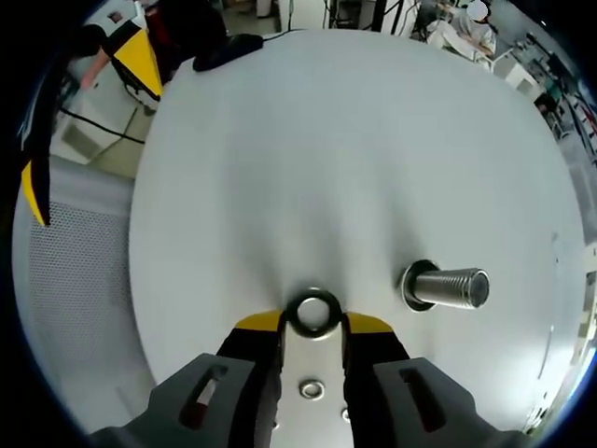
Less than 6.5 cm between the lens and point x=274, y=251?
No

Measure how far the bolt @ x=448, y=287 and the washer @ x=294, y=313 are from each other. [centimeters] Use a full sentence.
In the real scene, the bolt @ x=448, y=287 and the washer @ x=294, y=313 are separated by 9.3 cm, point to point.

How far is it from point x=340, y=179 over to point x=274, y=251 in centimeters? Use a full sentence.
The segment joining point x=340, y=179 and point x=274, y=251 has a length of 7.0 cm.

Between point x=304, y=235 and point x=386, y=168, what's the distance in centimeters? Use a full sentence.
Taking depth into account, point x=304, y=235 and point x=386, y=168 are 8.4 cm apart.

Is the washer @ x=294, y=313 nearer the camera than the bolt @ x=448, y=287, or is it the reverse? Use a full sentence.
For the washer @ x=294, y=313 versus the bolt @ x=448, y=287, closer to the camera is the bolt.

